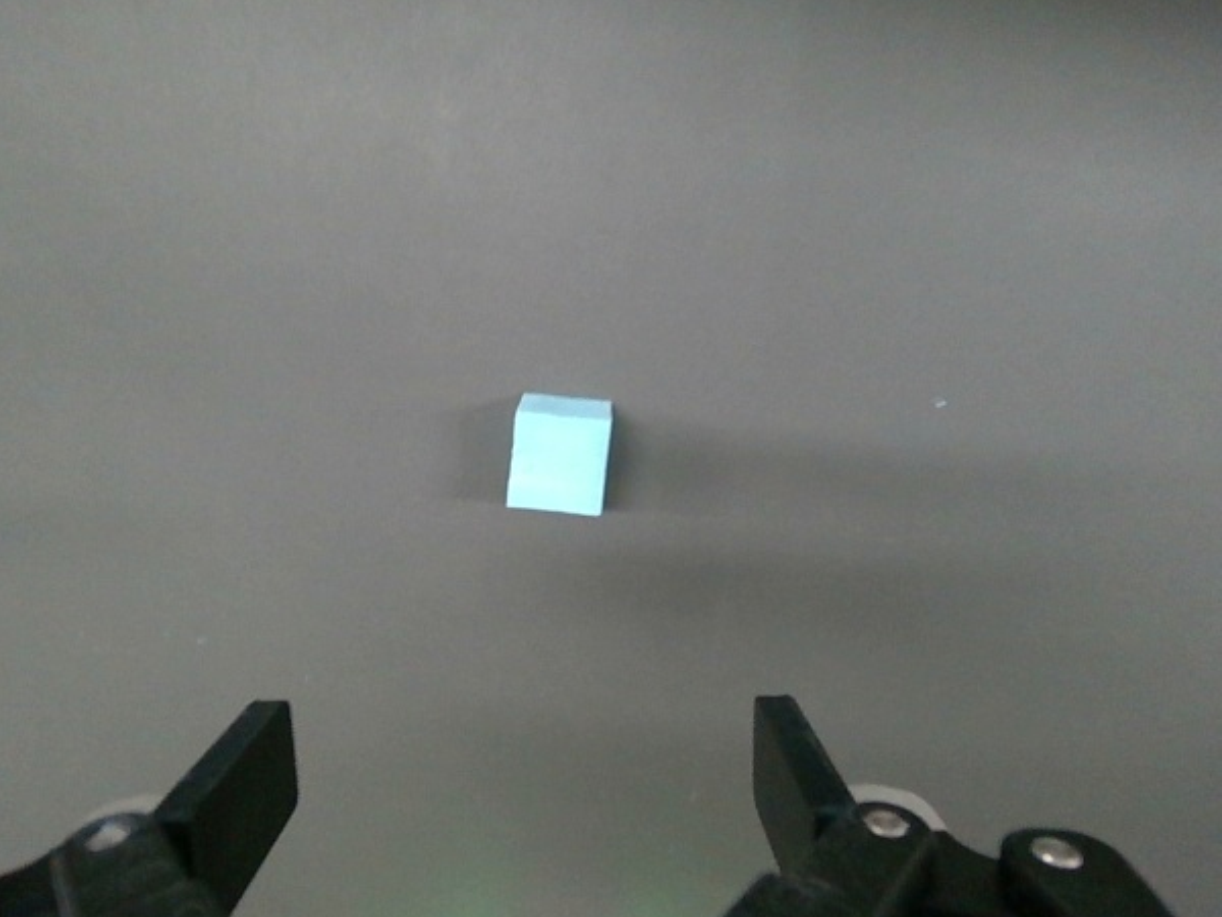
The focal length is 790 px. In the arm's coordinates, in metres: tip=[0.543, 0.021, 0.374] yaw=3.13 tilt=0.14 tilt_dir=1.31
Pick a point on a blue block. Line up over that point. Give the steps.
Blue block: at (563, 433)
Going straight down, the gripper lands at: (576, 440)
Gap right in the image ≈ -0.008 m
Gap up in the image ≈ 0.005 m
Image right, in the arm's axes = (cos(yaw), sin(yaw)) = (cos(3.13), sin(3.13)) = (-1.000, 0.012)
Image up, in the arm's axes = (-sin(yaw), cos(yaw)) = (-0.012, -1.000)
Move = gap right × image right + gap up × image up = -0.008 × (-1.000, 0.012) + 0.005 × (-0.012, -1.000) = (0.008, -0.005) m
New position = tip + move = (0.543, 0.021) + (0.008, -0.005) = (0.551, 0.016) m
Length of the move = √(0.008² + (-0.005)²) = 0.009 m
Lined up already (within 0.02 m)? 0.009 < 0.02, so yes
